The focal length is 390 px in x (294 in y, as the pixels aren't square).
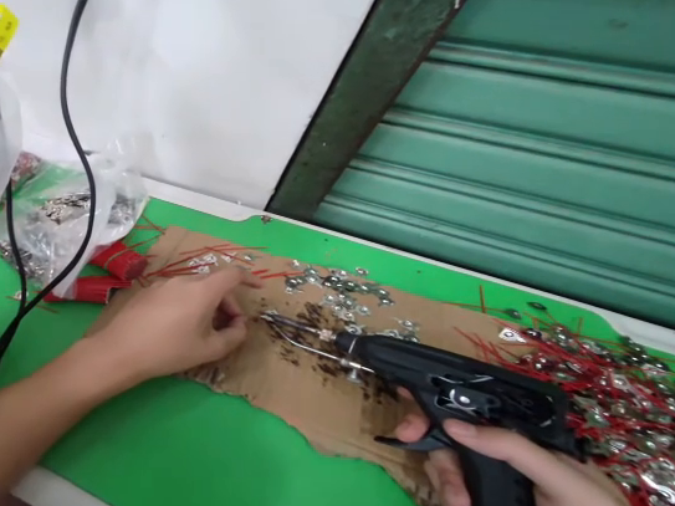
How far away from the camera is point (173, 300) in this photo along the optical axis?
284 mm

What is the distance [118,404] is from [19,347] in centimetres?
11.8

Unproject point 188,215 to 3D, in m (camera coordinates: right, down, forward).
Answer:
(-0.160, -0.054, 0.437)

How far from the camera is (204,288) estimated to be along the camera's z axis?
0.30 m

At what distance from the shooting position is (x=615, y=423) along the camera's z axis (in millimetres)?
426

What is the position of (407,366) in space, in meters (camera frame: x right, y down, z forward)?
(0.040, 0.102, 0.334)

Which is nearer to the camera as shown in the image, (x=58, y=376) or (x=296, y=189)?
(x=58, y=376)

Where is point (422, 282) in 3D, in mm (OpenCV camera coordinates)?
(78, 38, 492)

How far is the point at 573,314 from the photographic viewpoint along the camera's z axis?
0.54 meters

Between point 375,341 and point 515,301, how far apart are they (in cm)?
22.8

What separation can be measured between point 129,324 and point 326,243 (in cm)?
27.1

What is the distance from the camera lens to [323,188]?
477mm

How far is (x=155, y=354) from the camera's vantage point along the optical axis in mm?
260

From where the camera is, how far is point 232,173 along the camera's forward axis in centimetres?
46.5

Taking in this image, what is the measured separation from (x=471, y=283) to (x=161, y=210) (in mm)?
345

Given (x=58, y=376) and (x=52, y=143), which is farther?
(x=52, y=143)

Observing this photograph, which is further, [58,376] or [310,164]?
[310,164]

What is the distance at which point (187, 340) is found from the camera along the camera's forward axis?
278mm

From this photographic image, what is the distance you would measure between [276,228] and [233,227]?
0.167 feet

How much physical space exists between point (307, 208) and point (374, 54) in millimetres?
239

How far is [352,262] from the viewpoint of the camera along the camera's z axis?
0.47 metres
